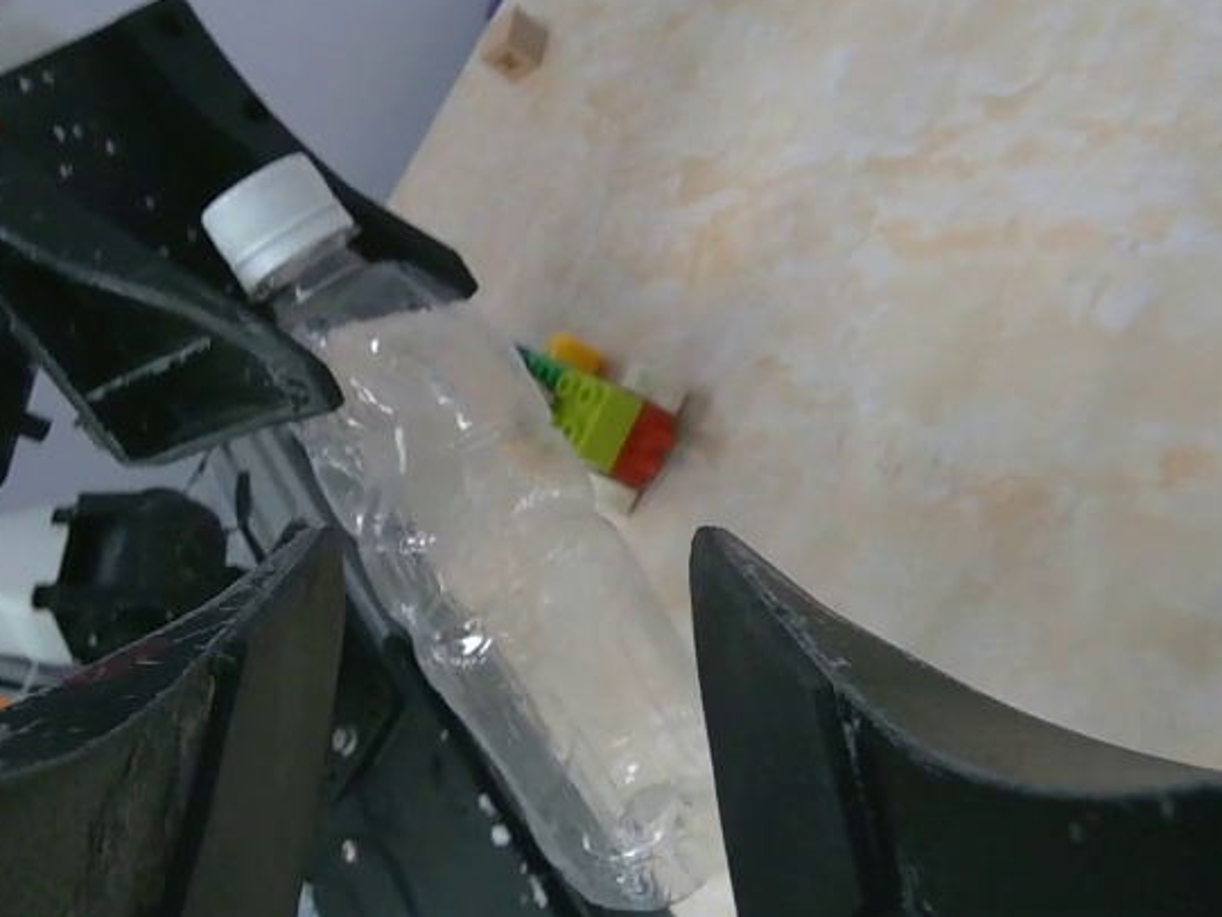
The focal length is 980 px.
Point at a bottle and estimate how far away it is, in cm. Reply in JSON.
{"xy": [500, 563], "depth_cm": 22.1}
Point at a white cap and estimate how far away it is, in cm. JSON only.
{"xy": [274, 217], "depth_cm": 22.2}
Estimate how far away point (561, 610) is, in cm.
22.5
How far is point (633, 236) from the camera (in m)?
0.49
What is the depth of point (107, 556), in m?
0.46
